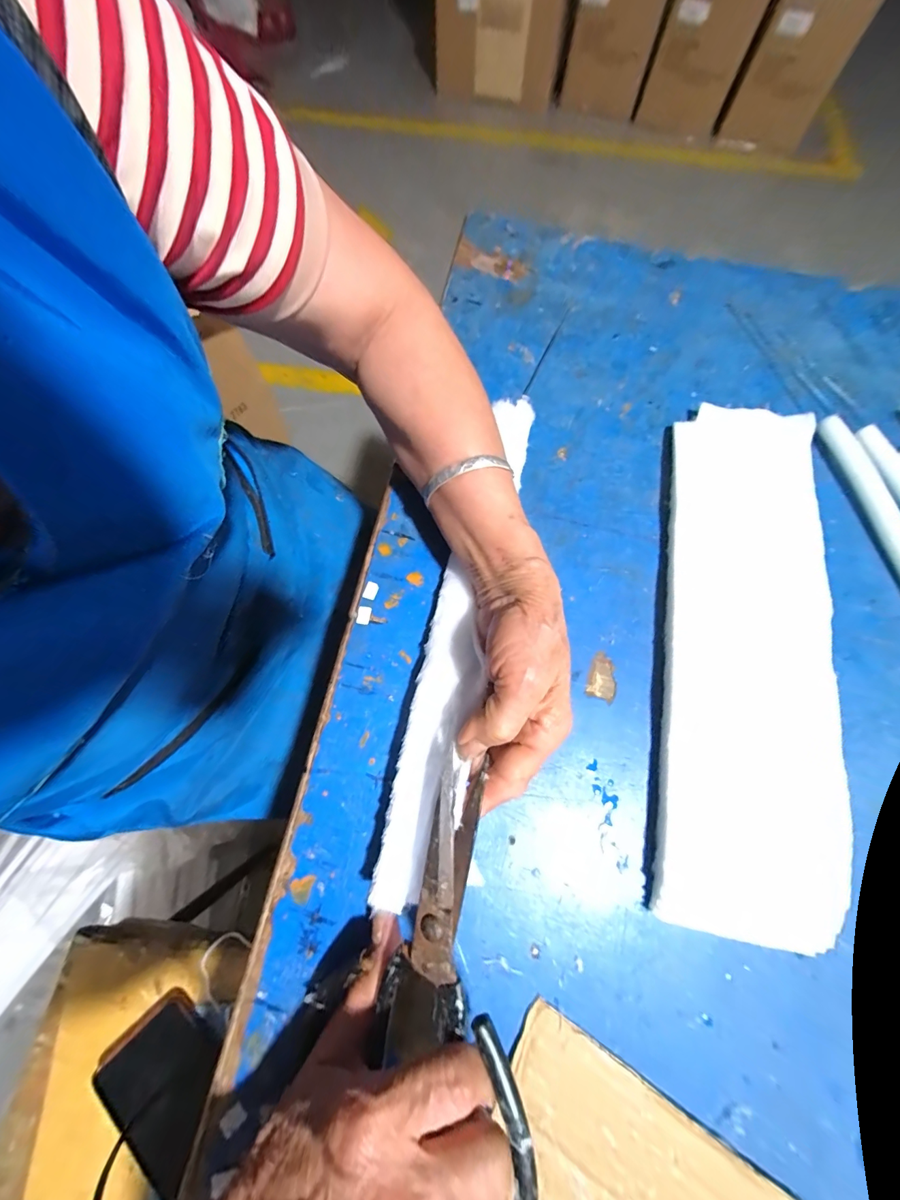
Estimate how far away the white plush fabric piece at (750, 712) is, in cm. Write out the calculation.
Opposite edges: (774, 412), (746, 942)
Physical size ~ 36.5 cm
Apparent size = sqrt((774 - 746)**2 + (942 - 412)**2) = 531 px
Focal length ~ 390 px
Depth = focal length * physical size / apparent size = 390 * 36.5 / 531 = 26.8 cm
